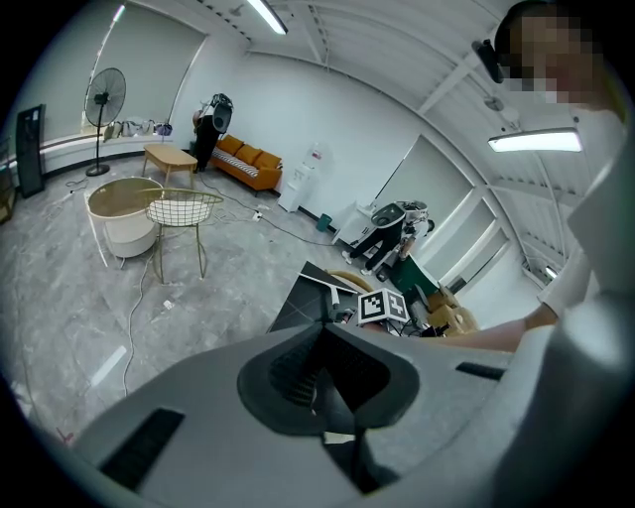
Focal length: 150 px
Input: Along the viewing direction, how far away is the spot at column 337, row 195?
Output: It's about 261.3cm away.
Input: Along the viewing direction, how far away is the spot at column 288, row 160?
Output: It's about 249.1cm away.
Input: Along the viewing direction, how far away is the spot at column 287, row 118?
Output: It's about 213.8cm away.
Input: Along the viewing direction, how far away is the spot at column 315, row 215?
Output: It's about 287.0cm away.
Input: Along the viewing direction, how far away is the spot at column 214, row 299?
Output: It's about 90.2cm away.
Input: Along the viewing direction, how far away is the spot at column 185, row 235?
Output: It's about 110.3cm away.
